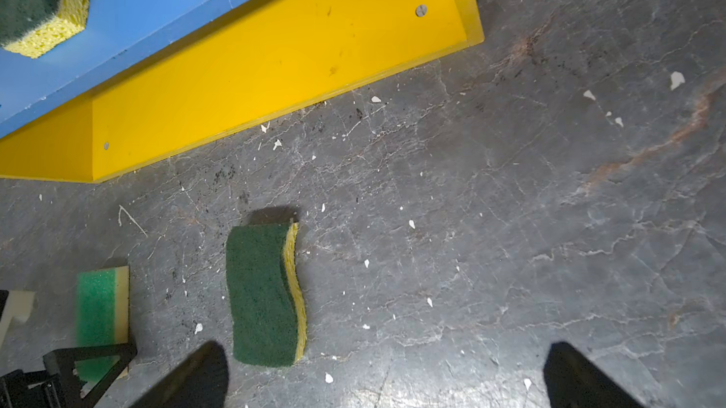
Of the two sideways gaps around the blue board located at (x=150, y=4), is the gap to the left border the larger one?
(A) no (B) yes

(A) no

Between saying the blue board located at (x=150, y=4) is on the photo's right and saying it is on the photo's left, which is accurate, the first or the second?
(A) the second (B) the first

(A) the second

